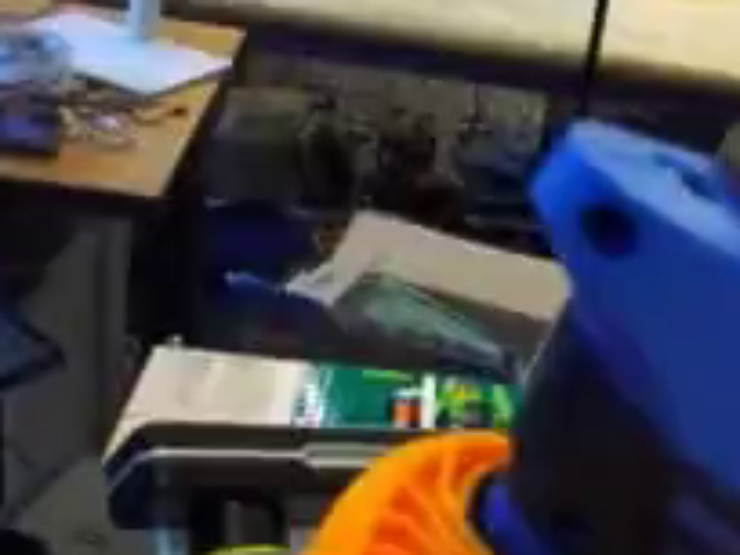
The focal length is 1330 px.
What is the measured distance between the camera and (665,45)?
2213 millimetres

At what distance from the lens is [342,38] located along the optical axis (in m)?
2.050

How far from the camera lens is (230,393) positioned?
2.767 ft

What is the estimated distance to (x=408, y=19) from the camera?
81.45 inches

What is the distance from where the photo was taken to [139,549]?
32.2 cm

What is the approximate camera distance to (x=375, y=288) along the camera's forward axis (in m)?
1.257

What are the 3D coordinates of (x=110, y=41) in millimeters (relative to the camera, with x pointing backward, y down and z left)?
(-1631, -268, 287)

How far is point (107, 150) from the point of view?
1320 millimetres

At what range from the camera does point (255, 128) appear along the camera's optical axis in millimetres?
3274

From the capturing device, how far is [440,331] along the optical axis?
3.934 ft
